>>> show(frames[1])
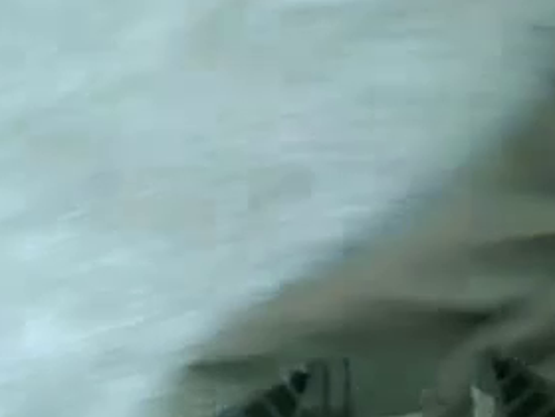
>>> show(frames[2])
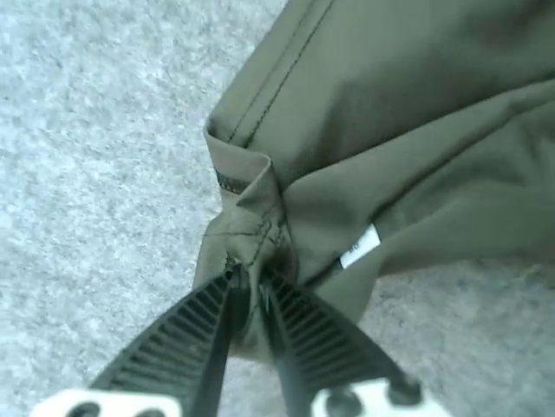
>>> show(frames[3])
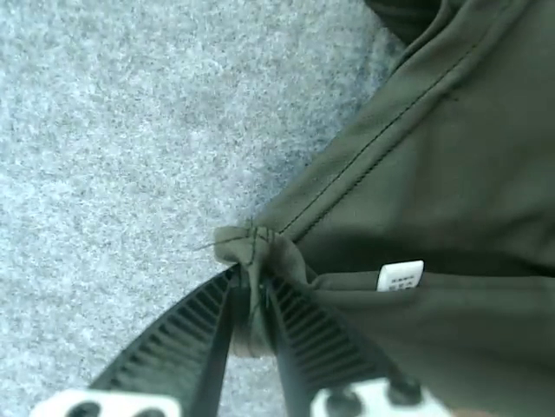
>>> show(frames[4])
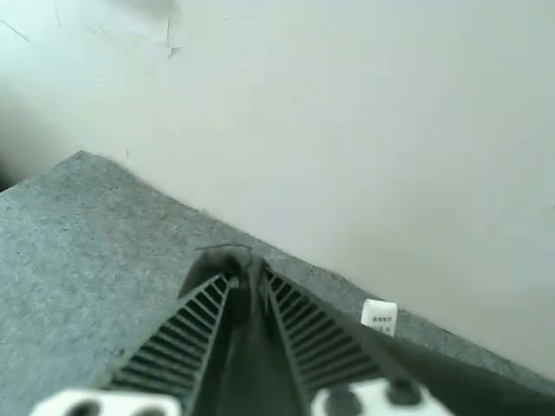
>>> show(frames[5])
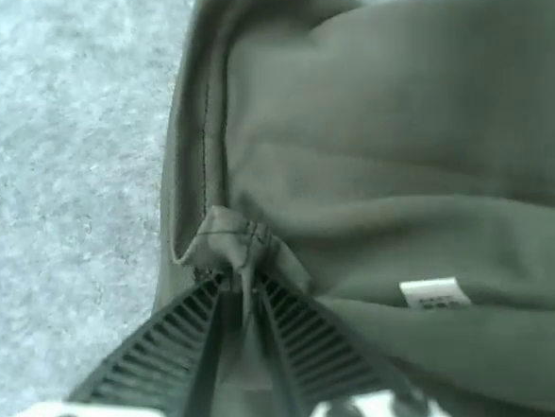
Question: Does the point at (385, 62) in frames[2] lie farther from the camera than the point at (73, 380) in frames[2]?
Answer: no

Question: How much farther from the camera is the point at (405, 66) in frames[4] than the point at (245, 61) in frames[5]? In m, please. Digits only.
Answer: 0.177

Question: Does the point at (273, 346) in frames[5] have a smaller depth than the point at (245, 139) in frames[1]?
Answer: yes

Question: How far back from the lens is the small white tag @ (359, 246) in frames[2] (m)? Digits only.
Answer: 0.140

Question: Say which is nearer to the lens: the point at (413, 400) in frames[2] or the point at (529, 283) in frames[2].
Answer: point at (413, 400) in frames[2]

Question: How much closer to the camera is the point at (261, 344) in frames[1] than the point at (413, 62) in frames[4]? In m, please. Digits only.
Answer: 0.101

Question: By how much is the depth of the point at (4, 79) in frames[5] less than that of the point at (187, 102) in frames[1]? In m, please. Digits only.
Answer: 0.046

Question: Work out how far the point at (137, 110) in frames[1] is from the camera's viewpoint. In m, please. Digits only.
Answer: 0.201

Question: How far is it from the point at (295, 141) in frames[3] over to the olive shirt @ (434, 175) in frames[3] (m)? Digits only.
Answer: 0.053

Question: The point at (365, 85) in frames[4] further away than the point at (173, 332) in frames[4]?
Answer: yes

